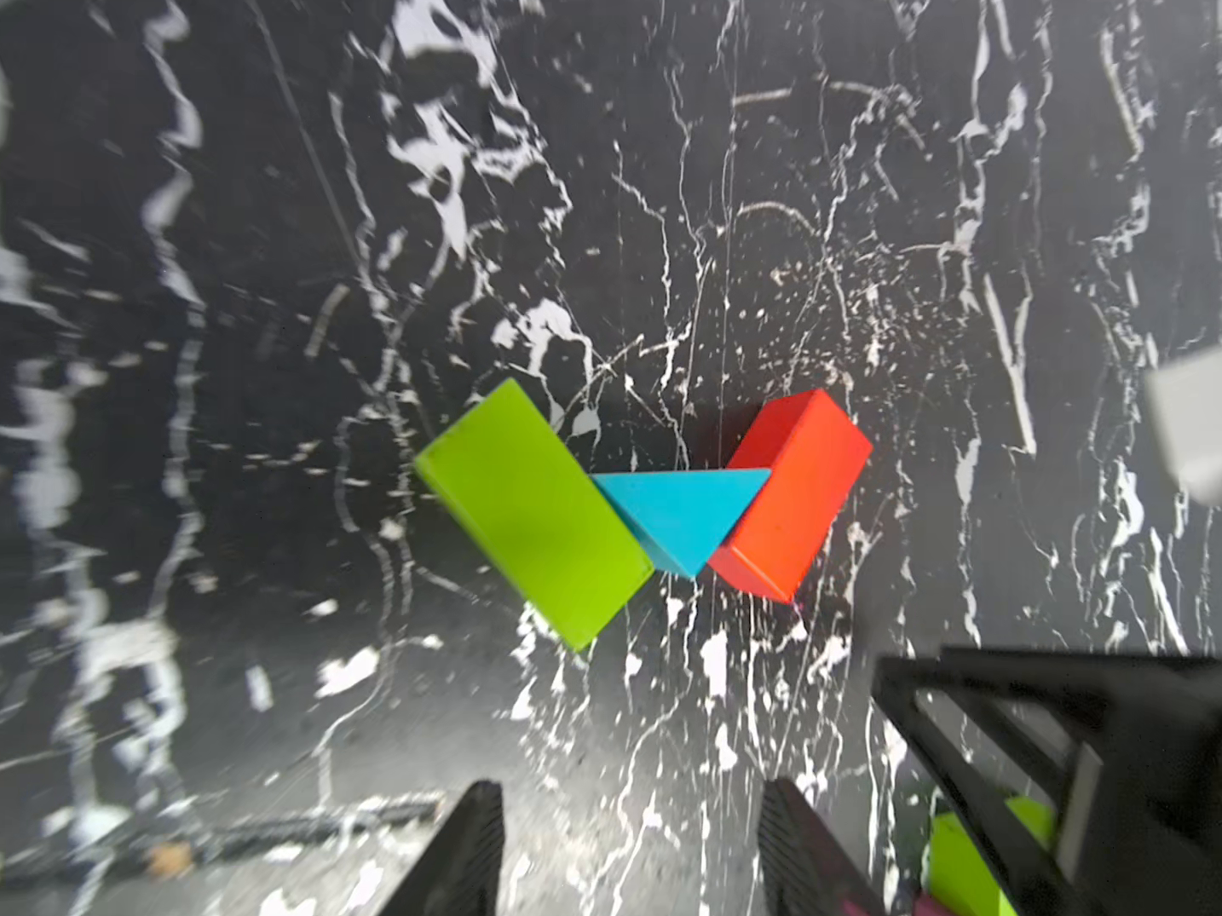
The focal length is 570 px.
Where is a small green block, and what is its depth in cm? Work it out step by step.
Pixel: (503, 472)
Opposite edges: (460, 418), (617, 611)
Span in pixels = sqrt((617 - 460)^2 + (611 - 418)^2) = 249 px
Real span: about 5.8 cm
Depth = focal length * real span / span in pixels = 570 * 5.8 / 249 = 13.3 cm
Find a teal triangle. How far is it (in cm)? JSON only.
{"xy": [679, 508], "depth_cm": 15.4}
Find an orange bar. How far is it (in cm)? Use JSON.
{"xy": [804, 437], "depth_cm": 17.2}
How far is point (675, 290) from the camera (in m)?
0.188
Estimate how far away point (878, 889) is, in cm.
22.0
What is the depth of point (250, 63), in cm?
14.1
